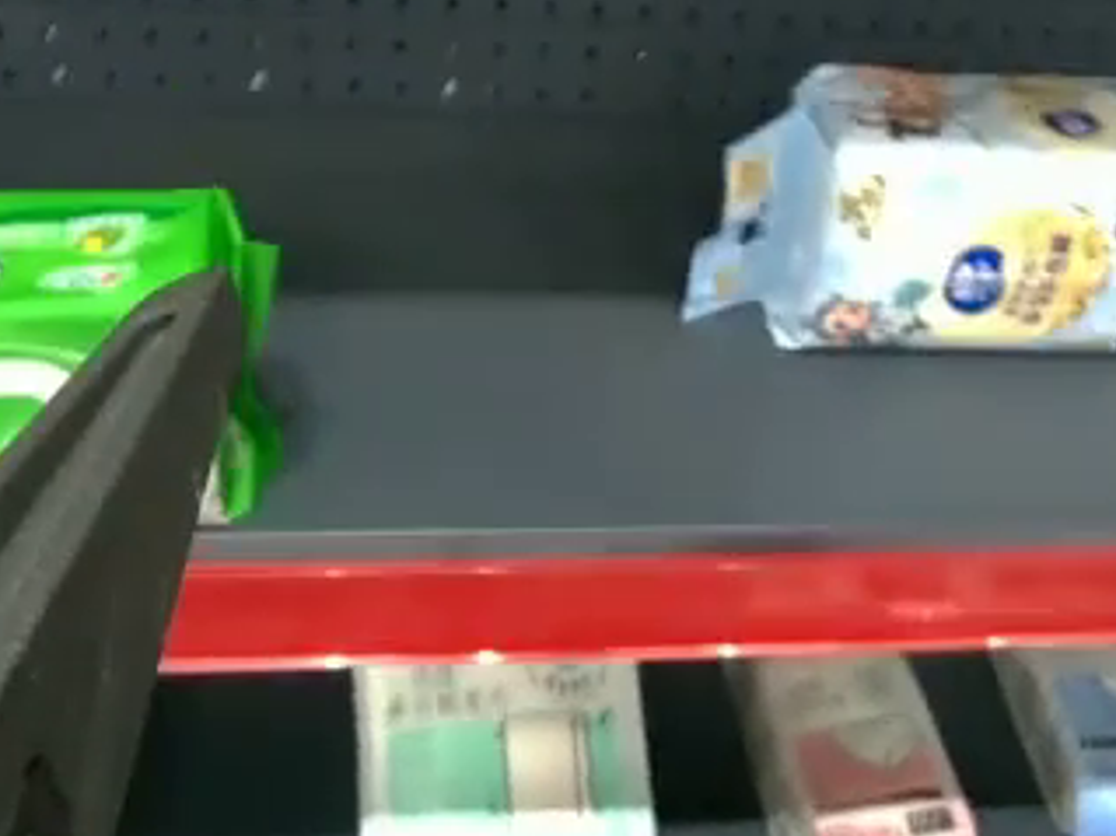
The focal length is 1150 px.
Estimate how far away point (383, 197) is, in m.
0.568
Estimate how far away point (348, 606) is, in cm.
40.1
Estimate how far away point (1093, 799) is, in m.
0.754
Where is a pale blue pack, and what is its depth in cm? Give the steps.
Pixel: (960, 208)
Edge pixels: (1009, 78), (1009, 344)
Size in pixels = 344 - 78 = 266 px
True size: about 10.9 cm
Distance from the camera = focal length * true size / size in pixels = 1150 * 10.9 / 266 = 47.1 cm
